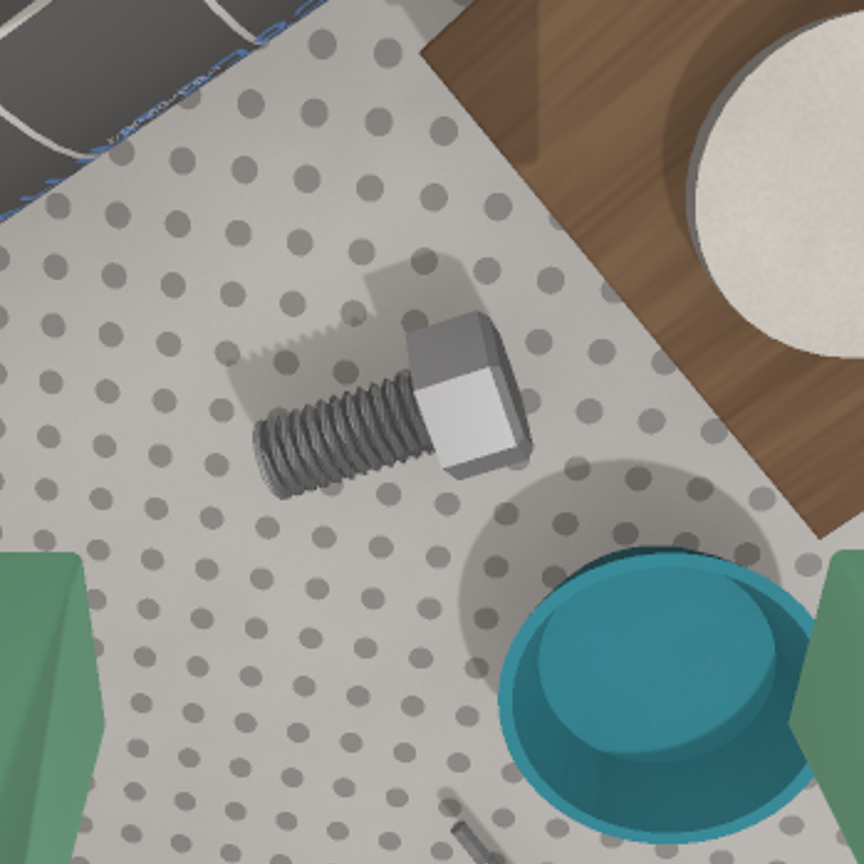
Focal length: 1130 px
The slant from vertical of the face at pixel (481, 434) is 90°.
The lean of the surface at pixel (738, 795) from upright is 18°.
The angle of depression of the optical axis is 72°.
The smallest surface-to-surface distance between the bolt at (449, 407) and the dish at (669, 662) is 2 centimetres.
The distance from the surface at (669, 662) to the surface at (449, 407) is 7 centimetres.
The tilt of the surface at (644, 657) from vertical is 90°.
